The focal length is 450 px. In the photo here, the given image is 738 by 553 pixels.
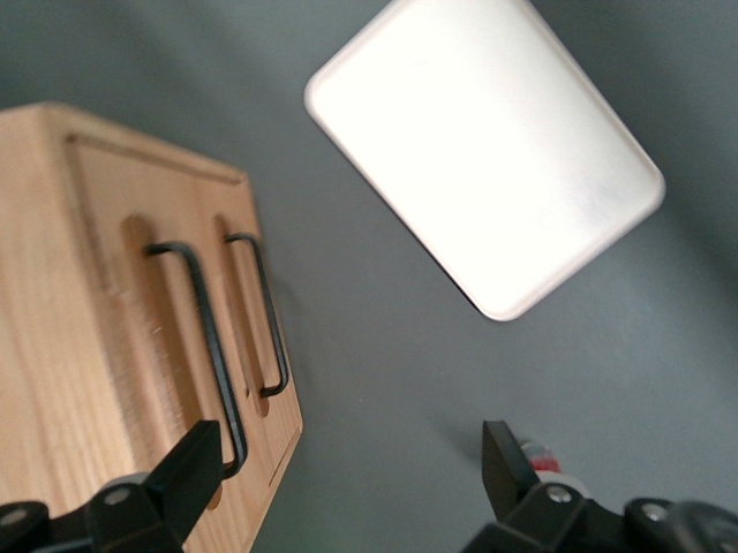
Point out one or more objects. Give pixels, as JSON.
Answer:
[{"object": "longer handle", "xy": [205, 334]}]

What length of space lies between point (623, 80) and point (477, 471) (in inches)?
20.77

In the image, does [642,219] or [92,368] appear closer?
[92,368]

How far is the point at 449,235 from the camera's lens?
1.828 ft

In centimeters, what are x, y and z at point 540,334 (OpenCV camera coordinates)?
(21.3, 7.4, 56.9)

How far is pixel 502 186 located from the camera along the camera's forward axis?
1.794 ft

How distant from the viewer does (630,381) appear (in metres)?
0.571

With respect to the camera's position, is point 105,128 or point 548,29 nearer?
point 105,128

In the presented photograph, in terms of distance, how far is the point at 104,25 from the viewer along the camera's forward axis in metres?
0.544

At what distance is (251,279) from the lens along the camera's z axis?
49.2 centimetres

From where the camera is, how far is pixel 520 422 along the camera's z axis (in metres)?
0.585

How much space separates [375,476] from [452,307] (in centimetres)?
25.7

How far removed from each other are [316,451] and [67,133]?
49.1 centimetres

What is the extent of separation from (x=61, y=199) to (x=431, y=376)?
458mm

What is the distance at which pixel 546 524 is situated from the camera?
0.085 m

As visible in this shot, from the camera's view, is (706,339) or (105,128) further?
(706,339)

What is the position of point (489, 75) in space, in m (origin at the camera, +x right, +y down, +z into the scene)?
(0.138, -0.242, 0.531)

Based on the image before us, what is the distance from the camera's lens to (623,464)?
0.586 meters
